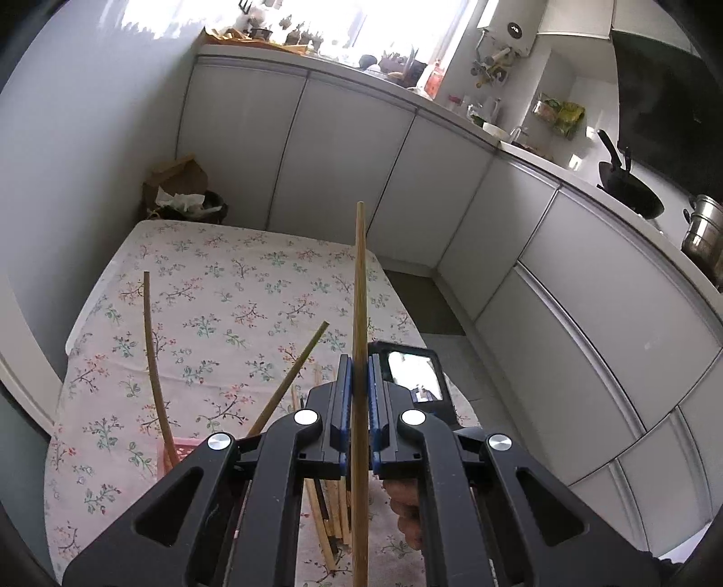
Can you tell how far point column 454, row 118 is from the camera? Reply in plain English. The camera sees point column 454, row 118 at a depth of 84.6 centimetres.
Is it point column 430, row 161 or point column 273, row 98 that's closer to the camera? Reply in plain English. Between point column 430, row 161 and point column 273, row 98, the one that comes first in depth is point column 273, row 98.
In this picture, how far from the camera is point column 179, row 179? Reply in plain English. The camera is separated from point column 179, row 179 by 64.3 centimetres.
